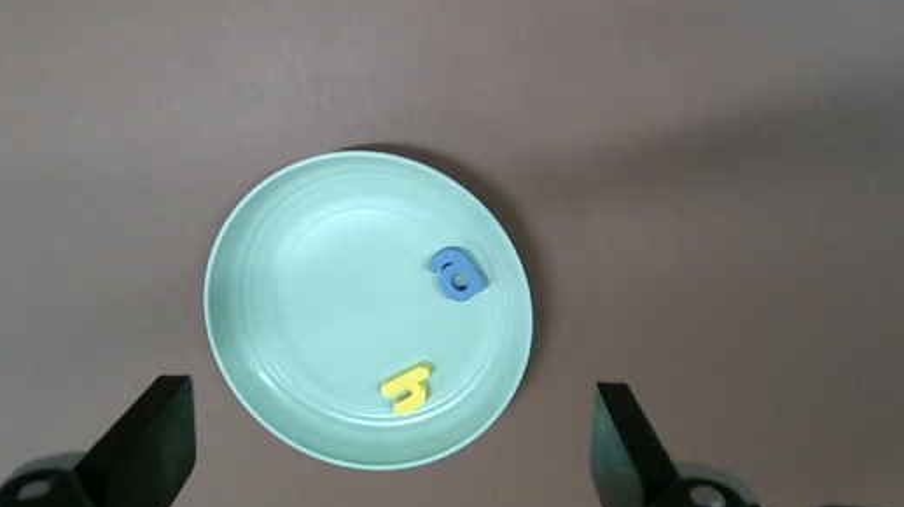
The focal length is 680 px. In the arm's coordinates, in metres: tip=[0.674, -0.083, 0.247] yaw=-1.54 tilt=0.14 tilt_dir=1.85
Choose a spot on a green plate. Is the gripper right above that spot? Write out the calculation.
Green plate: pixel (266, 310)
Spot straight below the gripper: (473, 218)
Offset right in the picture ≈ -0.134 m
Offset up in the picture ≈ -0.065 m
Picture right, in the arm's axes = (cos(yaw), sin(yaw)) = (cos(-1.54), sin(-1.54)) = (0.031, -1.000)
Picture up, in the arm's axes = (-sin(yaw), cos(yaw)) = (1.000, 0.031)
Move = offset right × picture right + offset up × picture up = -0.134 × (0.031, -1.000) + (-0.065) × (1.000, 0.031) = (-0.069, 0.132) m
Target = tip + move = (0.674, -0.083) + (-0.069, 0.132) = (0.605, 0.049) m
Length of the move = √((-0.069)² + 0.132²) = 0.149 m
Lined up (within 0.02 m)? 0.149 ≥ 0.02, so no
